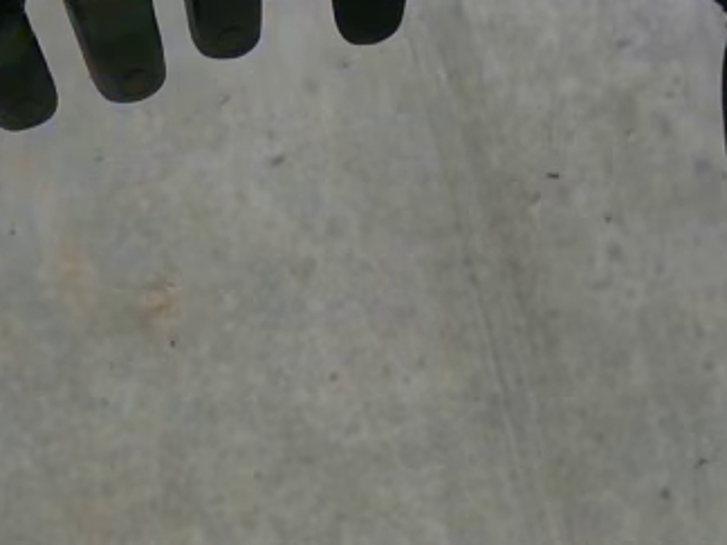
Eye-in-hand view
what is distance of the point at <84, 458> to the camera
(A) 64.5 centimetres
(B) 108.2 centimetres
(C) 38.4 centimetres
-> A
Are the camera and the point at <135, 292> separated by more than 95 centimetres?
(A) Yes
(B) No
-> B
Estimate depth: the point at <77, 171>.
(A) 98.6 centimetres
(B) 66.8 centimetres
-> B
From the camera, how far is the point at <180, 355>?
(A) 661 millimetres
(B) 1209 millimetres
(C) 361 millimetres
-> A
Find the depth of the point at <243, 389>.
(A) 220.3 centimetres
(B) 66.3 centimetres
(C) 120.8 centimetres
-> B
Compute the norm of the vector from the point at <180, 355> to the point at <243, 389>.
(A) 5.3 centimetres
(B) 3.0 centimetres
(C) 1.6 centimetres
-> A
